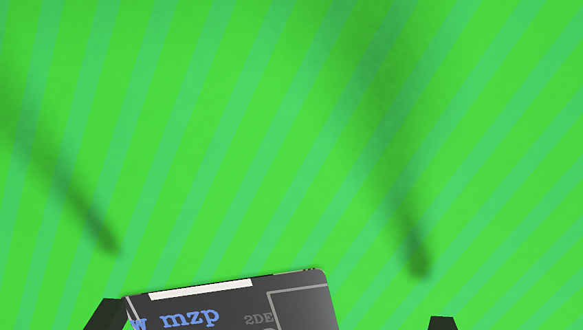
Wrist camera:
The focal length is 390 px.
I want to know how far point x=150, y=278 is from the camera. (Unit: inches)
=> ~6.2in.
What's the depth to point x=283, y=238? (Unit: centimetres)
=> ~14.5cm.
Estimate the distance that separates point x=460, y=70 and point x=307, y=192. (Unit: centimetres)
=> ~6.1cm.
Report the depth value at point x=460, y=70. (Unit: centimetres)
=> ~11.6cm.
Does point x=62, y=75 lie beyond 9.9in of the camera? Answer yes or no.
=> No.
